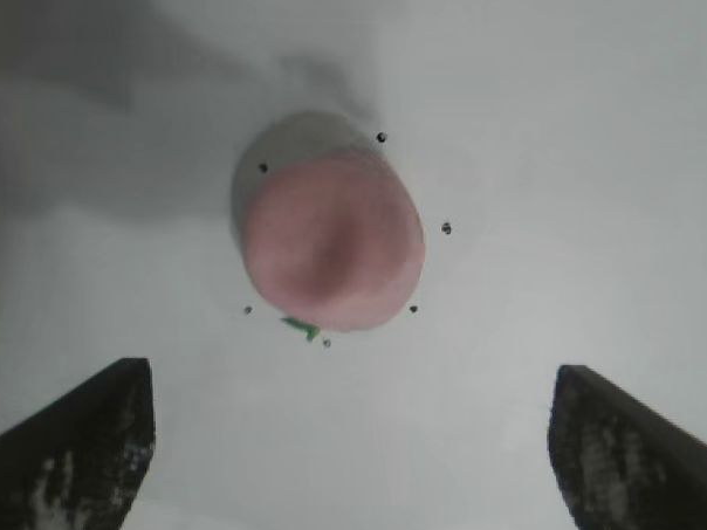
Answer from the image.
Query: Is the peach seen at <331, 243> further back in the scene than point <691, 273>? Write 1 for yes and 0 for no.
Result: 0
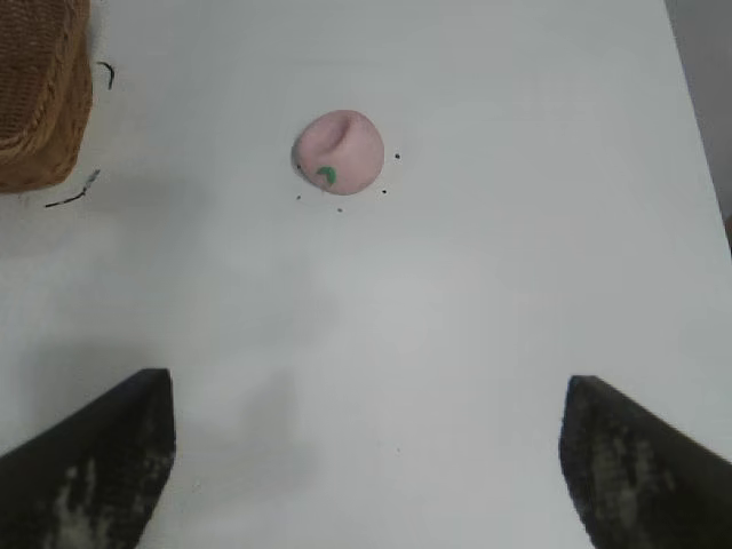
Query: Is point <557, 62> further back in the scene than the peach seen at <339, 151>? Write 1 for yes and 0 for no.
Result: 1
